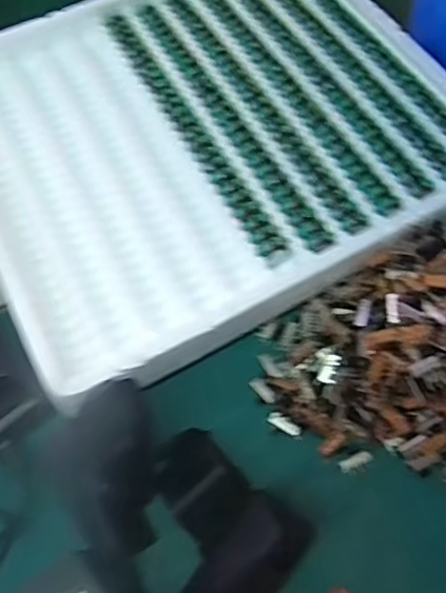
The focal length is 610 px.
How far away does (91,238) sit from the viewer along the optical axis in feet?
1.235

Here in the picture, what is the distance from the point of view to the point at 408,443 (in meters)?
0.336

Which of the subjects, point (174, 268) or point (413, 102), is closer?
point (174, 268)

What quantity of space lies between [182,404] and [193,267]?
8.0 centimetres

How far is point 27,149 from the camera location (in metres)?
0.411

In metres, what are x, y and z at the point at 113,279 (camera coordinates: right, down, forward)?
(-0.064, -0.011, 0.363)

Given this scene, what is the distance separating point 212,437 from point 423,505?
0.386 ft

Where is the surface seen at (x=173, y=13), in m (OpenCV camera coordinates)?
(-0.039, -0.220, 0.454)

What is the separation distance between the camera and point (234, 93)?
1.355 ft

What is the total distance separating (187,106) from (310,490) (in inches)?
10.02

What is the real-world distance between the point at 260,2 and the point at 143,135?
0.508 ft

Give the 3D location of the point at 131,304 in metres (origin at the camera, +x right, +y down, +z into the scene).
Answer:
(-0.052, 0.004, 0.354)

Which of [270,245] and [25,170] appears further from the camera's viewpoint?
[25,170]

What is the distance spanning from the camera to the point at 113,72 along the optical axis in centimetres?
43.6

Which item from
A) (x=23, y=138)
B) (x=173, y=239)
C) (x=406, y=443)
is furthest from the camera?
(x=23, y=138)

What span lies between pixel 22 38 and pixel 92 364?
27.8 cm

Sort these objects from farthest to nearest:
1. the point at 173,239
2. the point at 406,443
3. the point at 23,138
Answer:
the point at 23,138, the point at 173,239, the point at 406,443

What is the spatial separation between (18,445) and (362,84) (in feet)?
1.033

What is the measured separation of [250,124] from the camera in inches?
15.78

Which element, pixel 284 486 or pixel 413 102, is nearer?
pixel 284 486

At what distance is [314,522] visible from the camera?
33.7cm

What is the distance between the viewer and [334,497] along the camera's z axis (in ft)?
1.104

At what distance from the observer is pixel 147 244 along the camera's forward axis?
374 millimetres
